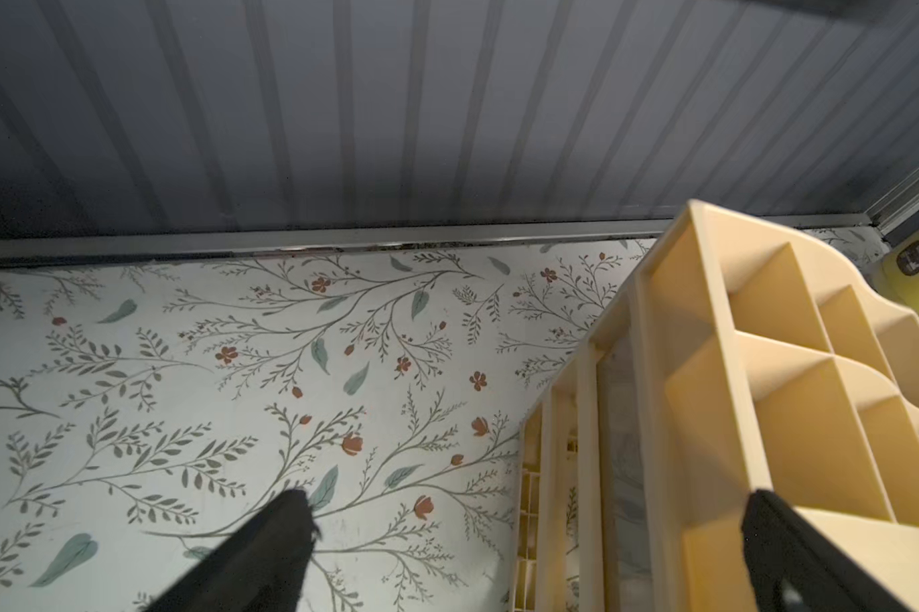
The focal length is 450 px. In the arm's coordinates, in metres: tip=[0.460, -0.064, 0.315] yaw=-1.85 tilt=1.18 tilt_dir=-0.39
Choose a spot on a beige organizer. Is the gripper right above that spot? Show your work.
Beige organizer: pixel (741, 400)
Where the gripper would land: (414, 611)
Gap right in the picture ≈ 0.073 m
Gap up in the picture ≈ 0.035 m
Picture right, in the arm's axes = (cos(yaw), sin(yaw)) = (cos(-1.85), sin(-1.85)) = (-0.276, -0.961)
Picture up, in the arm's axes = (-sin(yaw), cos(yaw)) = (0.961, -0.276)
Move = gap right × picture right + gap up × picture up = 0.073 × (-0.276, -0.961) + 0.035 × (0.961, -0.276) = (0.013, -0.080) m
Target = tip + move = (0.460, -0.064) + (0.013, -0.080) = (0.473, -0.144) m
Distance to move = √(0.013² + (-0.080)²) = 0.081 m
Lined up (within 0.02 m)? 0.081 ≥ 0.02, so no
